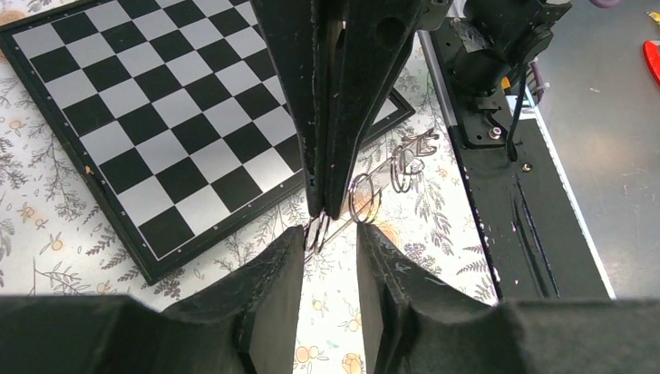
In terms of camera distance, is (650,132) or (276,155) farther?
(650,132)

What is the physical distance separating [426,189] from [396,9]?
0.343 m

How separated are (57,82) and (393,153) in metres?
0.346

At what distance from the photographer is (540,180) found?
445 millimetres

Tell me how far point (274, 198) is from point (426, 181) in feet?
0.553

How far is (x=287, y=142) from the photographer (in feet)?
1.285

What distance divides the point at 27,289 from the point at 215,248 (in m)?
0.151

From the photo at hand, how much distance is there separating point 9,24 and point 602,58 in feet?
2.431

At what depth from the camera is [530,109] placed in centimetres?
49.0

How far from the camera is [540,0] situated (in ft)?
1.122

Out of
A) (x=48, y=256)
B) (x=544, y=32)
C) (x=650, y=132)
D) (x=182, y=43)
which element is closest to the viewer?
(x=48, y=256)

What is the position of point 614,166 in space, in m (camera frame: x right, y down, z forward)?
(0.352, -0.025, 0.474)

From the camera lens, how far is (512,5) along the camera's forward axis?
0.361 metres

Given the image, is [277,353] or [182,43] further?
[182,43]

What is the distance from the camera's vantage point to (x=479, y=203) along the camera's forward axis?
422mm

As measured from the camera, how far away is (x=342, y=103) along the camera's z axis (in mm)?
115

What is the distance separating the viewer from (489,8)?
377mm

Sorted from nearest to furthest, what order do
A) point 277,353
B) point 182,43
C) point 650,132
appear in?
point 277,353
point 182,43
point 650,132

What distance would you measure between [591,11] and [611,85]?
0.489ft

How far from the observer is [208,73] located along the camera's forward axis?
410 millimetres

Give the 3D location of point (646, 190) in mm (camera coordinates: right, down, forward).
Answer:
(387, 4, 467)

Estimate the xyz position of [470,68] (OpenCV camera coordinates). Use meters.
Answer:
(0.162, -0.137, 0.446)

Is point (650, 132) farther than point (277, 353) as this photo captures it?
Yes
